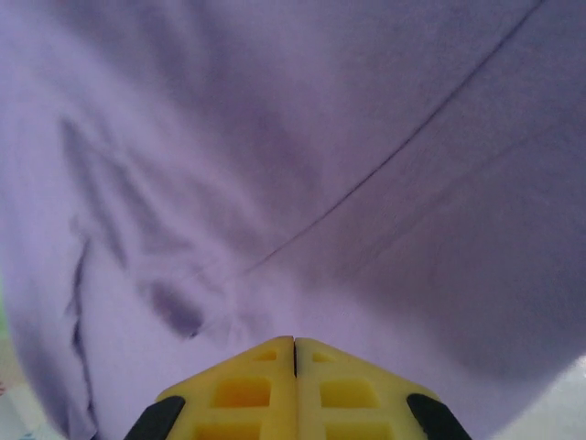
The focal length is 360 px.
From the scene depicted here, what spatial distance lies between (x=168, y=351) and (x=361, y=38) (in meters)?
0.188

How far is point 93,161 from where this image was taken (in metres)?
0.175

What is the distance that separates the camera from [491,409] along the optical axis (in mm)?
100

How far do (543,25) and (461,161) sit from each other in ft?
0.094

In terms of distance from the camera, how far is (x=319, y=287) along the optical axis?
121 millimetres

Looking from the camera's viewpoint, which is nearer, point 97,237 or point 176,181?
point 176,181

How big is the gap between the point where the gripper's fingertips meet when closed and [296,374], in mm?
22

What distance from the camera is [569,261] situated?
77mm

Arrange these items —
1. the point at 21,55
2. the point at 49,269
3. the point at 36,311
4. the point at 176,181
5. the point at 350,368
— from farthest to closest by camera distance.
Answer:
the point at 36,311 → the point at 49,269 → the point at 21,55 → the point at 176,181 → the point at 350,368

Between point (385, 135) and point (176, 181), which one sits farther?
point (176, 181)

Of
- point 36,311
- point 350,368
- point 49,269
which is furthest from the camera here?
point 36,311

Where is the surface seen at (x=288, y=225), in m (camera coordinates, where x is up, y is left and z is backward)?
(-0.001, 0.000, -0.118)

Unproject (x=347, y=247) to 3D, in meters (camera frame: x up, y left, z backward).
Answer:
(-0.008, -0.018, -0.108)

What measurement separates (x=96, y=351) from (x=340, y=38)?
0.280m

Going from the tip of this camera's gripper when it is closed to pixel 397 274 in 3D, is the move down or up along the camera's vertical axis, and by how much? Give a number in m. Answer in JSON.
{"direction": "up", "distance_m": 0.020}

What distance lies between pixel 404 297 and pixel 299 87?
0.216 ft

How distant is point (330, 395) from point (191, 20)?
11.2 centimetres

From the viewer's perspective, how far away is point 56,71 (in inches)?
6.42

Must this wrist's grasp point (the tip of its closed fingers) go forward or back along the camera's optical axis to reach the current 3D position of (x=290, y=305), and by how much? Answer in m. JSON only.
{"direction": "forward", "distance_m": 0.040}

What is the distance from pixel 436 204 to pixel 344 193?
2.5cm

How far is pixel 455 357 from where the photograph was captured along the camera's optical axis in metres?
0.100

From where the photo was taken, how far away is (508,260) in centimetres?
8.3

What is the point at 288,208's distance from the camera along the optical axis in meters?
0.116

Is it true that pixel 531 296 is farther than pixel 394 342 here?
No

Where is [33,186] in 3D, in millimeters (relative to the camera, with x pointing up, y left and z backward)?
(22, 159, -223)

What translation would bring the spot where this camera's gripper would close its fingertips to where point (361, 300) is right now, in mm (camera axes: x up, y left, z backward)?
(10, -21, -19)

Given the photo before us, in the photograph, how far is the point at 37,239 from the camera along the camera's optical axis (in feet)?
0.810
